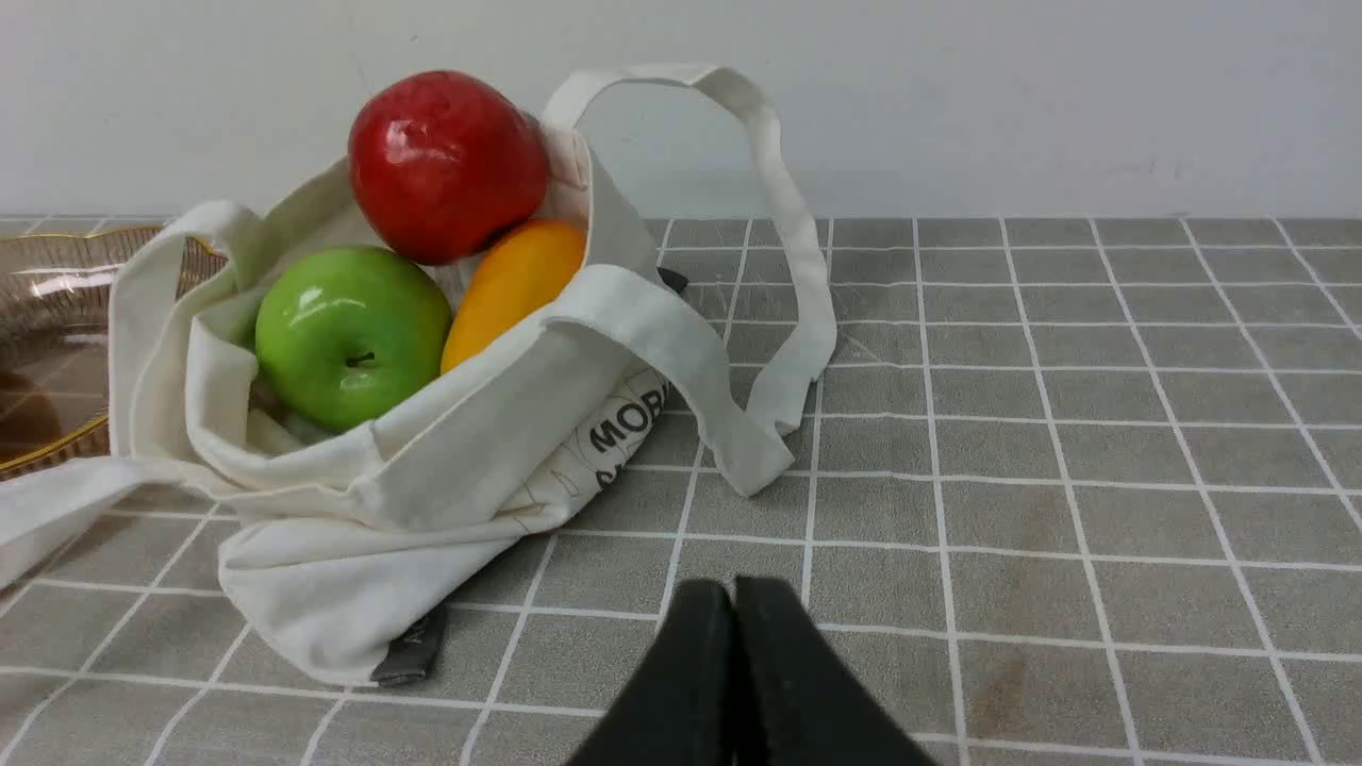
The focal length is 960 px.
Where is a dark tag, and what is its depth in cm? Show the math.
Position in the image: (410, 654)
Edge pixels: (392, 687), (442, 606)
Size in pixels = √((442 - 392)² + (687 - 606)²) = 95 px
Real size ≈ 3.3 cm
Depth = focal length × real size / size in pixels = 960 × 3.3 / 95 = 33.3 cm
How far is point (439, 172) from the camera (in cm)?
38.8
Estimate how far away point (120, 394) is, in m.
0.373
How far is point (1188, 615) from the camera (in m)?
0.313
